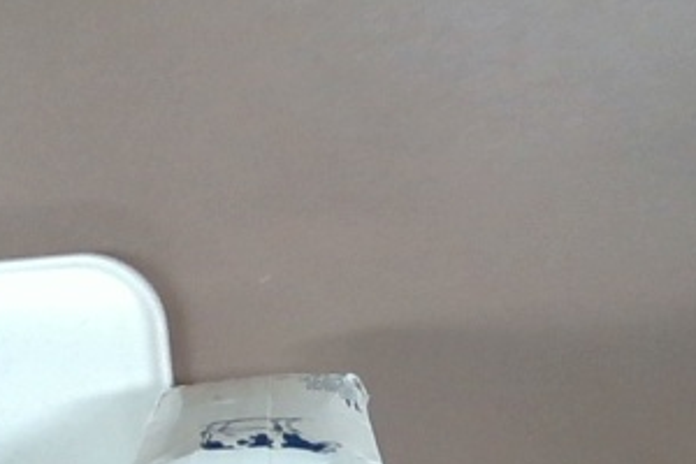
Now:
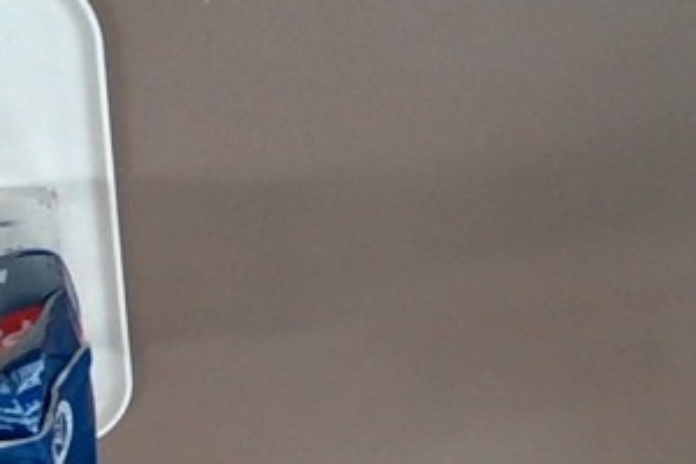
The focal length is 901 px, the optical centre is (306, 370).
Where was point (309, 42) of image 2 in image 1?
[366, 310]
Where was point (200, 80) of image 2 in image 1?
[261, 350]
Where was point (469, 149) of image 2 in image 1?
[540, 403]
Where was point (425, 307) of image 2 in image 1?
out of view
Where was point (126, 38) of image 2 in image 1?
[190, 316]
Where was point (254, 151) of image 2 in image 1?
hidden
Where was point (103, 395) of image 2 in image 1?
out of view
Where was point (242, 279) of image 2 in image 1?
out of view
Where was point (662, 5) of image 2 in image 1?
out of view
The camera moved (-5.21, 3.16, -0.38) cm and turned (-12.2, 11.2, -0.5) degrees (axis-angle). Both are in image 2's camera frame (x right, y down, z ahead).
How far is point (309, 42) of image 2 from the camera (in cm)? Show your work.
In image 1: (366, 310)
Lens distortion: small
Without the rotation = (366, 310) rotated by (12.2, -11.2, 0.5) degrees = (189, 110)
Disparity in x = 189 − 309 = -120 px
Pixels from centre = 189 − 306 = -117 px
Depth = (focal length × move right − pixels from centre × move ahead) ÷ disparity = (901 × (-5.21) − (-117) × (-0.38)) ÷ (-120) = (-4694.21 − 44.46) ÷ (-120) = -4738.67 ÷ (-120) = 39.5 cm
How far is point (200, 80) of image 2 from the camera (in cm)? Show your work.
In image 1: (261, 350)
Lens distortion: small
Without the rotation = (261, 350) rotated by (12.2, -11.2, 0.5) degrees = (77, 149)
Disparity in x = 77 − 200 = -123 px
Pixels from centre = 77 − 306 = -229 px
Depth = (focal length × move right − pixels from centre × move ahead) ÷ disparity = (901 × (-5.21) − (-229) × (-0.38)) ÷ (-123) = (-4694.21 − 87.02) ÷ (-123) = -4781.23 ÷ (-123) = 38.9 cm
